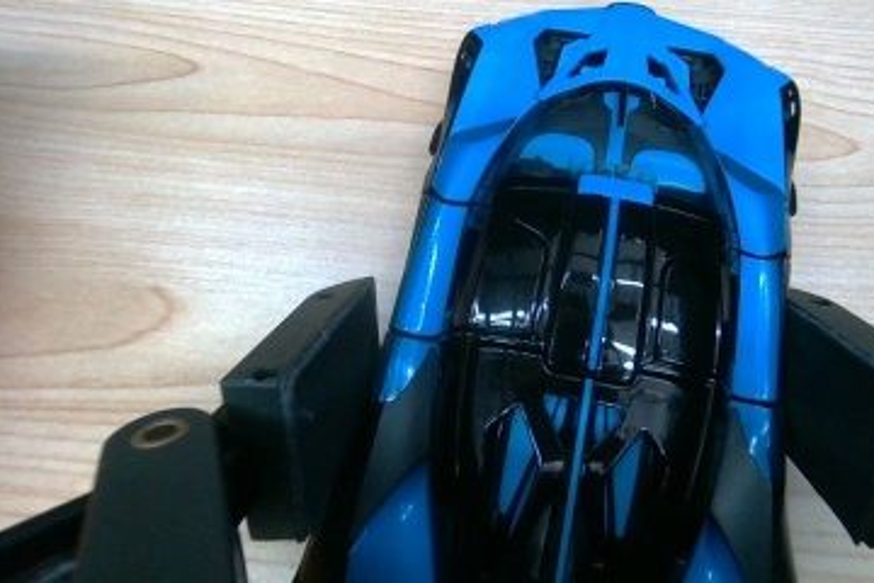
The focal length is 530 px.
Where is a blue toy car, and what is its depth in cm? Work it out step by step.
Position in the image: (583, 341)
Edge pixels: (402, 290), (784, 299)
Size in the image = √((784 − 402)² + (299 − 290)²) = 382 px
Real size ≈ 5.7 cm
Distance = focal length × real size ÷ size in the image = 530 × 5.7 ÷ 382 = 7.9 cm
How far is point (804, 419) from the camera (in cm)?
7.7
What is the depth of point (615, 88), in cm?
8.8
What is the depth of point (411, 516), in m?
0.071
